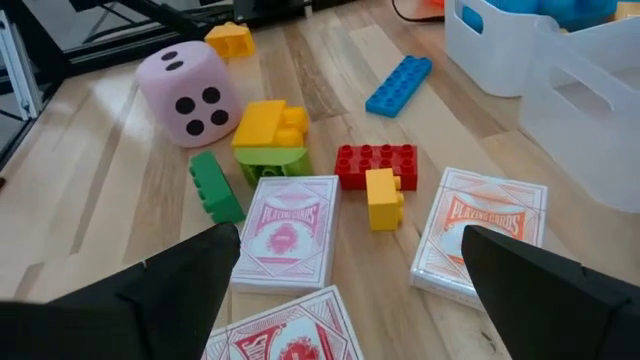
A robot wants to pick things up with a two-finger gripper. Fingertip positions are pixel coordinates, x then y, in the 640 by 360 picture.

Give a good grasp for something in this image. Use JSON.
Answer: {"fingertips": [[378, 82], [425, 91]]}

